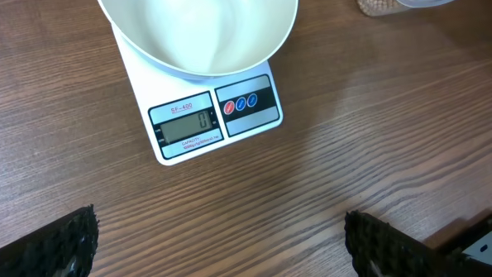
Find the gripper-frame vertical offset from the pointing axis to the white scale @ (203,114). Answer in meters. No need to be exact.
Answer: Down 0.04 m
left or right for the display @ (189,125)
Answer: Left
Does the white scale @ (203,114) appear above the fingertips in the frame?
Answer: Yes
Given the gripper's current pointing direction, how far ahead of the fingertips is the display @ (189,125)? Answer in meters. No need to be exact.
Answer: About 0.18 m
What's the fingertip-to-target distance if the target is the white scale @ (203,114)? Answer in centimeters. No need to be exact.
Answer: About 20 cm
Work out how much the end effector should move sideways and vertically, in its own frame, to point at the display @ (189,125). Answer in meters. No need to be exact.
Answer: Left 0.04 m / down 0.05 m
